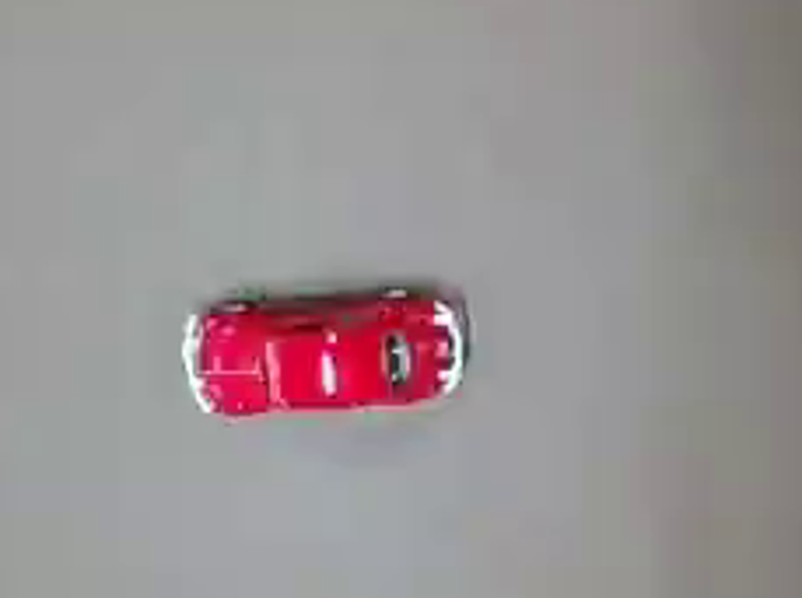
1. how long is the red toy car actually, not in the image
Report lengths in cm. Tell me briefly.
About 11.7 cm.
2. Width across the red toy car, please. Report lengths in cm. Tell me briefly.
Looks like 4.5 cm.
